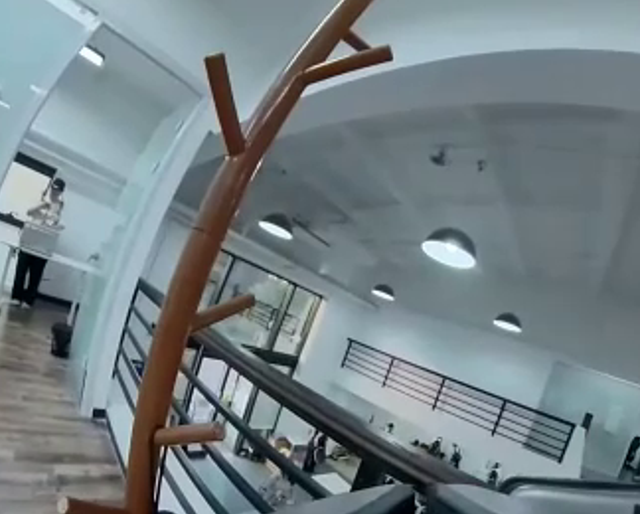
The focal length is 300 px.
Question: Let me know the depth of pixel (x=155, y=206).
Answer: about 217.3 cm

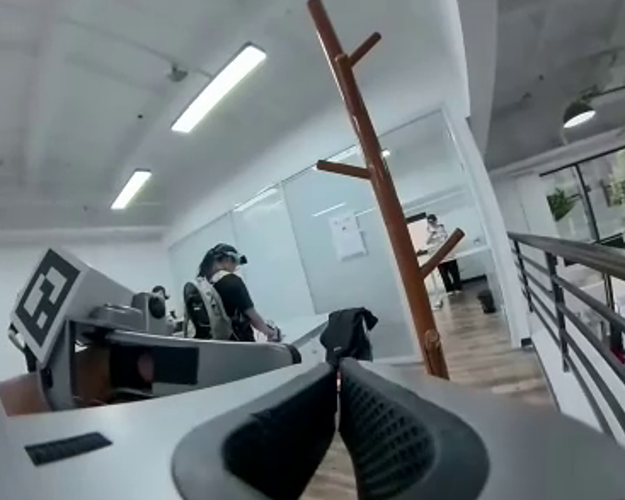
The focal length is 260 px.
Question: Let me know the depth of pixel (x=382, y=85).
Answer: about 243.2 cm

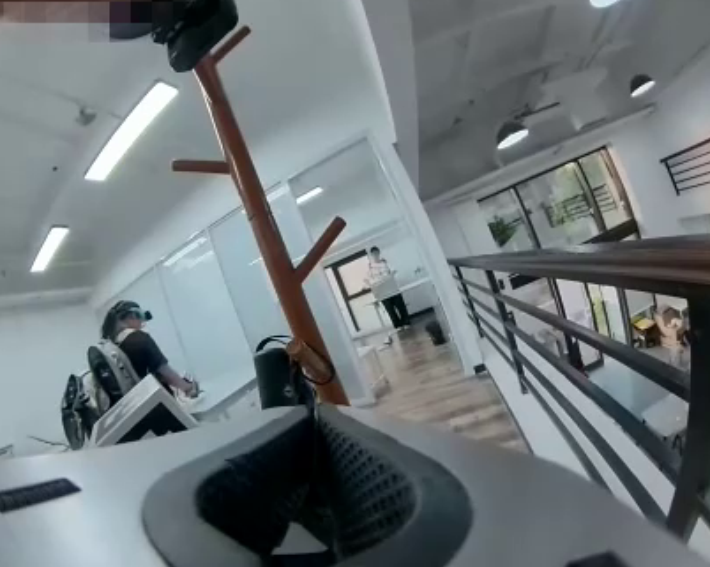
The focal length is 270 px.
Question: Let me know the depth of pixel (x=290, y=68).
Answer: about 196.4 cm

